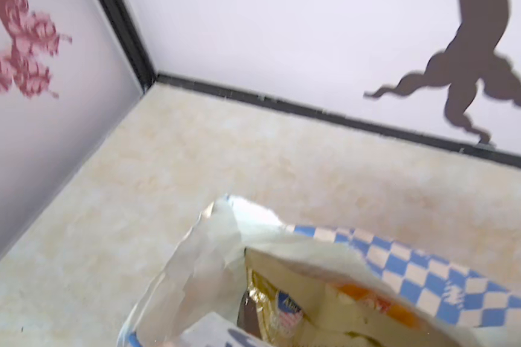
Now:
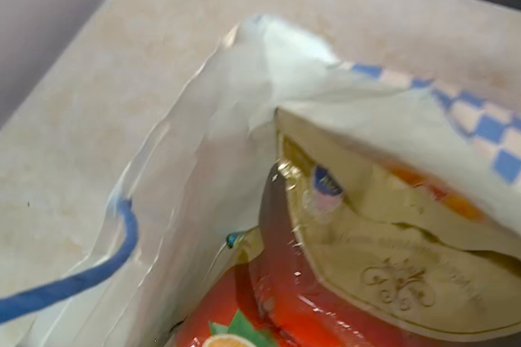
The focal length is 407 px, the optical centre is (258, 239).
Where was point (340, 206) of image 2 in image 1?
[300, 321]
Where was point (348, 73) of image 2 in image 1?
[292, 232]
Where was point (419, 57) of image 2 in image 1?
[363, 187]
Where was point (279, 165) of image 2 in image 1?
[250, 292]
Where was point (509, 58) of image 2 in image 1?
[435, 185]
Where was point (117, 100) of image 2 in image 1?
[108, 230]
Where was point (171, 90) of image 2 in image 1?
[156, 220]
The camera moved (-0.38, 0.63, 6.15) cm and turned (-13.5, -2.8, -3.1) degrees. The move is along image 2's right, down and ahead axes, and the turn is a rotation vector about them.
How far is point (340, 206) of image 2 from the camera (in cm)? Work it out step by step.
In image 1: (300, 321)
Lens distortion: small, but non-square pixels can throw off triangulation
Depth ≈ 24.0 cm
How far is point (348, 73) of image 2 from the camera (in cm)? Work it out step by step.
In image 1: (292, 232)
Lens distortion: small, but non-square pixels can throw off triangulation
Depth ≈ 16.8 cm
